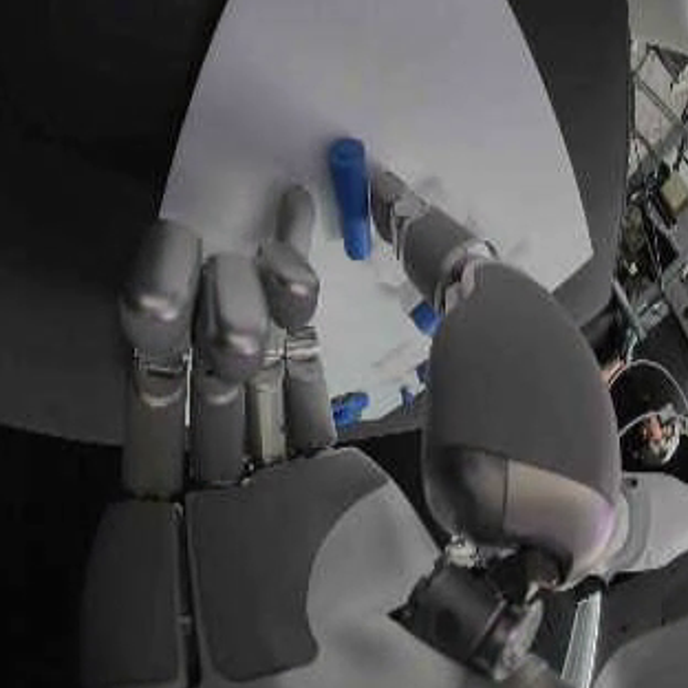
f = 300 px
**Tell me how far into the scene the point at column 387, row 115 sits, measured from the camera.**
Around 10.1 cm.

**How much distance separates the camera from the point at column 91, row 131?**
Around 7.4 cm.

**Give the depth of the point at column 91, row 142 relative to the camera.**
Around 7.6 cm.

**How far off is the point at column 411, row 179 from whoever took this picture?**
Around 12.9 cm.

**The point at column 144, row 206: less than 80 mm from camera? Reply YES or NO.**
NO.

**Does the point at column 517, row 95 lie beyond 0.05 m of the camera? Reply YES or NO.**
YES.

